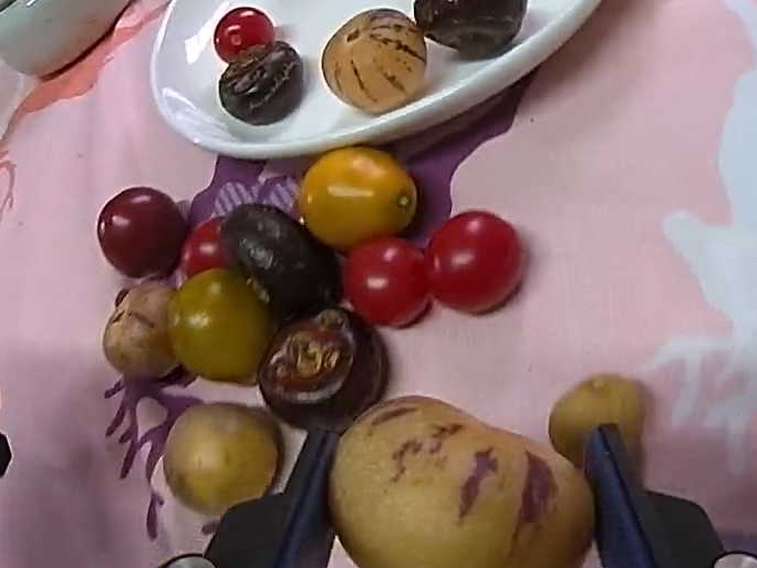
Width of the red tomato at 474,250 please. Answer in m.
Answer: About 0.029 m.
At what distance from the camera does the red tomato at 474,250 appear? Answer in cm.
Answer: Estimated at 20.8 cm.
